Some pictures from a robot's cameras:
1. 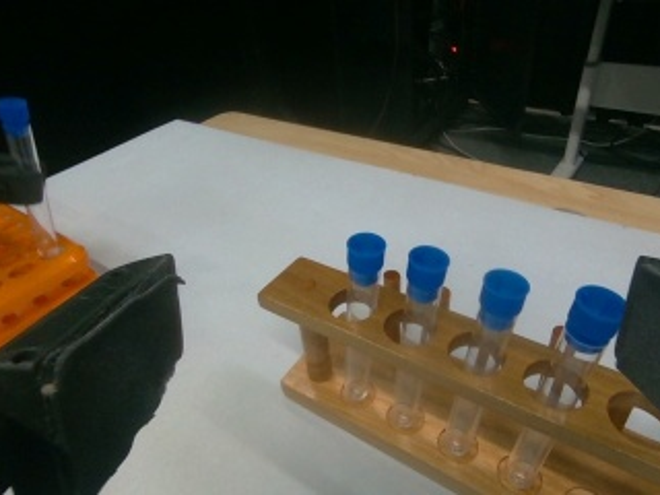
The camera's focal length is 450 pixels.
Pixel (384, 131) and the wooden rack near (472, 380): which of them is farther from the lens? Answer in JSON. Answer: {"result": "pixel (384, 131)"}
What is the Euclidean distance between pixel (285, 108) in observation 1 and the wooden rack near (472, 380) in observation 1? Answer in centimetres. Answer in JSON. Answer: {"result_cm": 168}
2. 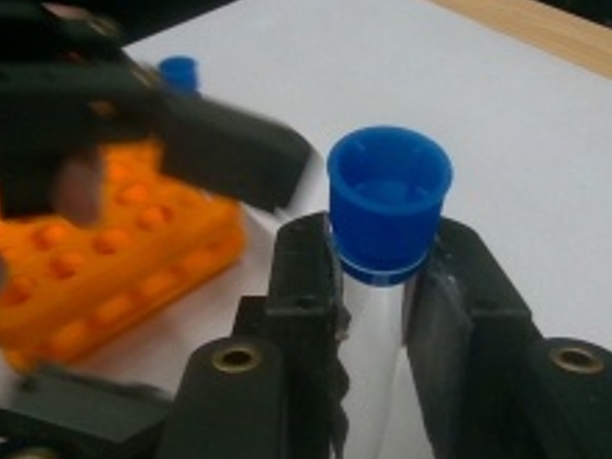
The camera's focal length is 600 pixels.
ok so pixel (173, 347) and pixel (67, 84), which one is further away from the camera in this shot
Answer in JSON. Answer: {"result": "pixel (173, 347)"}
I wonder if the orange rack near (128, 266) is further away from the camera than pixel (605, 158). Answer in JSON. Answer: {"result": false}
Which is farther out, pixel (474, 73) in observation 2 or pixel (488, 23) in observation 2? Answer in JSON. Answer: {"result": "pixel (488, 23) in observation 2"}
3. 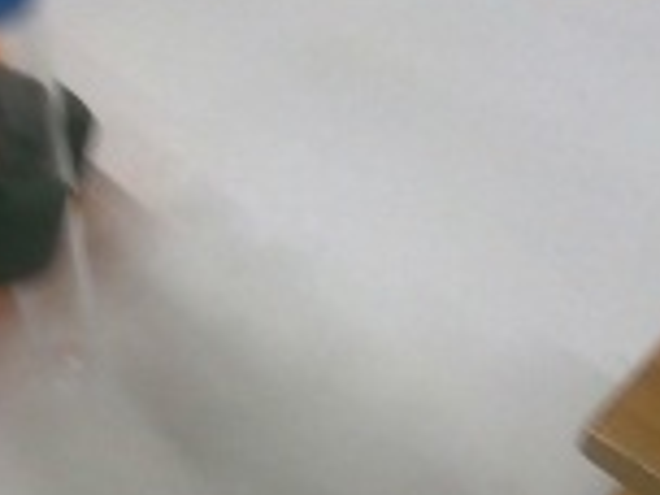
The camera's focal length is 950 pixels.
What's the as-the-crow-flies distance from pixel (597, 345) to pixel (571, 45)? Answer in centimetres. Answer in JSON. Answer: {"result_cm": 15}
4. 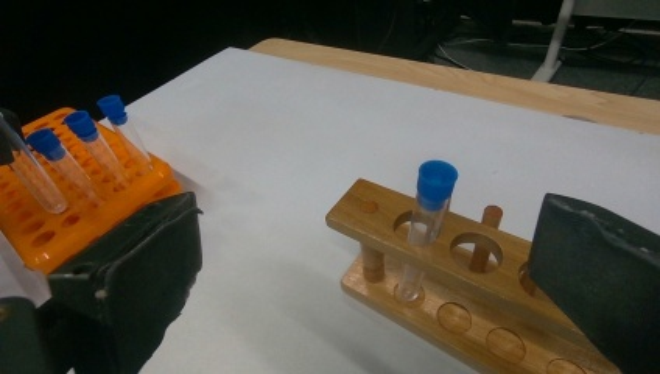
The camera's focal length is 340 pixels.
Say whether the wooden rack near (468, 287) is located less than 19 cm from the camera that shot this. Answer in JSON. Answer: {"result": true}
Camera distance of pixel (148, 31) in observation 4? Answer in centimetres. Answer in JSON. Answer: {"result_cm": 104}
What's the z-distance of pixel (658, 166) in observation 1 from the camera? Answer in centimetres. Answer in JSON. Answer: {"result_cm": 162}
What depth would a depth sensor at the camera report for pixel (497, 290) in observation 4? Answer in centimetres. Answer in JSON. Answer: {"result_cm": 14}
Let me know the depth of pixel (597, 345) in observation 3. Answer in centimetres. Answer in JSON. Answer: {"result_cm": 29}
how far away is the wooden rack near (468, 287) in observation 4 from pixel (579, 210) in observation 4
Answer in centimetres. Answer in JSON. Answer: {"result_cm": 9}
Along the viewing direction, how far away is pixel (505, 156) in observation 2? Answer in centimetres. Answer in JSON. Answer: {"result_cm": 37}
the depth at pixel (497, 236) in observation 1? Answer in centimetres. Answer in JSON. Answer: {"result_cm": 38}
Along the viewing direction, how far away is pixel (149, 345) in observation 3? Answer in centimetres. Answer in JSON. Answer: {"result_cm": 30}
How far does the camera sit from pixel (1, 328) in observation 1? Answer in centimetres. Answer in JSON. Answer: {"result_cm": 31}
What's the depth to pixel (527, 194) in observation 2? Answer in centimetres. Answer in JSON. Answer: {"result_cm": 34}
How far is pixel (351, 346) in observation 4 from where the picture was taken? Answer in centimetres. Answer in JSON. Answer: {"result_cm": 22}
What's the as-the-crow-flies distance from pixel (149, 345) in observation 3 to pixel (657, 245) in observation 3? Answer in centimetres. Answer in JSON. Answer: {"result_cm": 17}
